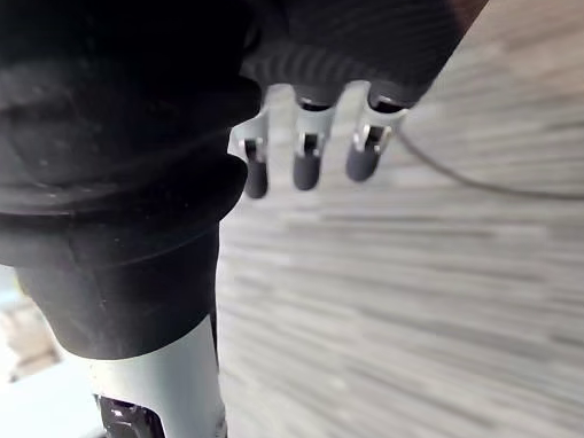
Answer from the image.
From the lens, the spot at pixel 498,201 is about 60 centimeters away.
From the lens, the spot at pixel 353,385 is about 103 centimeters away.
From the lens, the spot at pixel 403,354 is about 86 centimeters away.
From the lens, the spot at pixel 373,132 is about 15 centimeters away.
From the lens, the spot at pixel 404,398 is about 89 centimeters away.
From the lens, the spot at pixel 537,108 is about 52 centimeters away.
